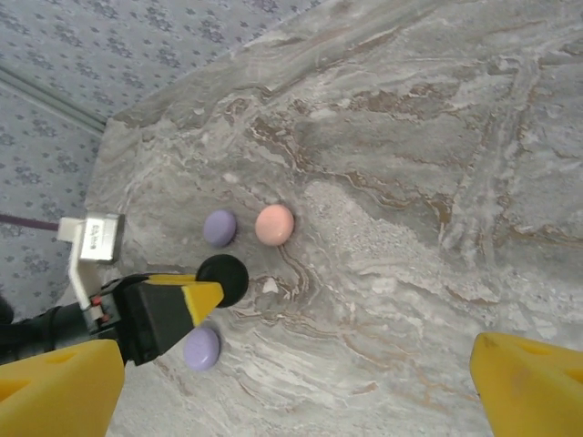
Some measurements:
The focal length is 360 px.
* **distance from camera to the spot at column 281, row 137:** 472 millimeters
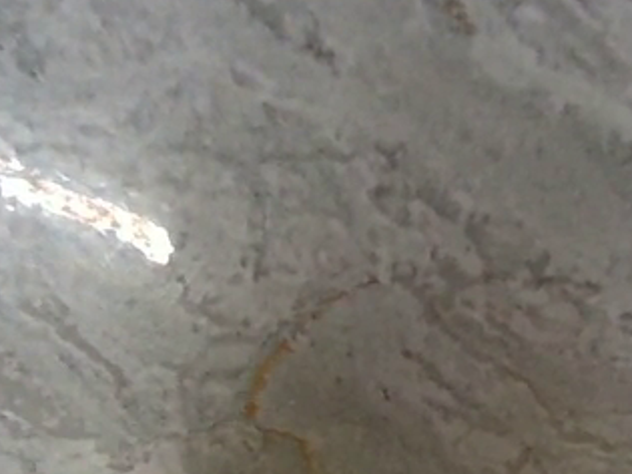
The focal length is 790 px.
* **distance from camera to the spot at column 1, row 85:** 71 millimeters
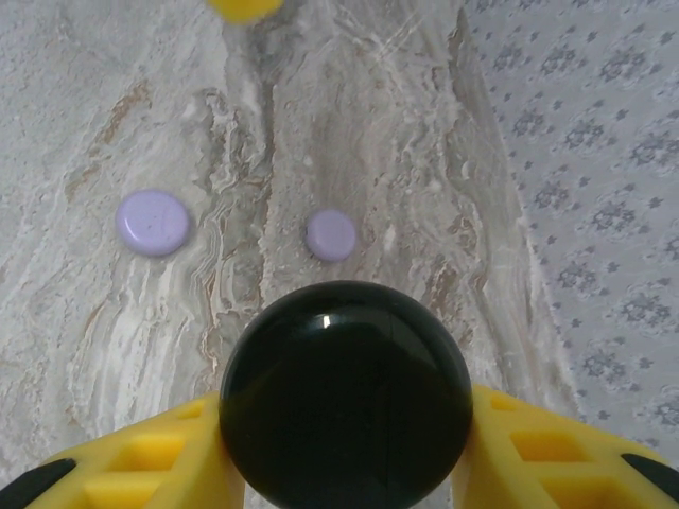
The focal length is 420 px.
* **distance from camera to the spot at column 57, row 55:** 311 millimeters
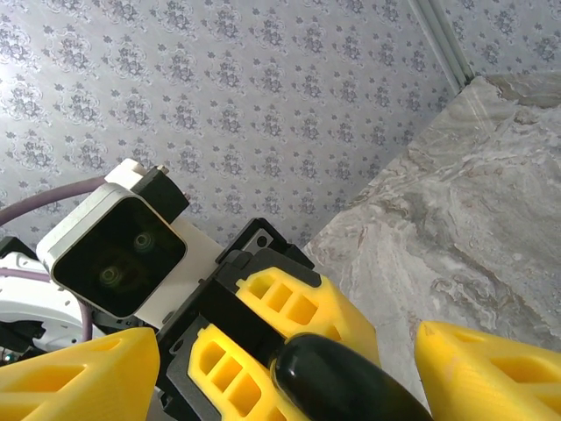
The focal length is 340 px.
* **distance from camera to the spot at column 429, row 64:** 766 millimeters
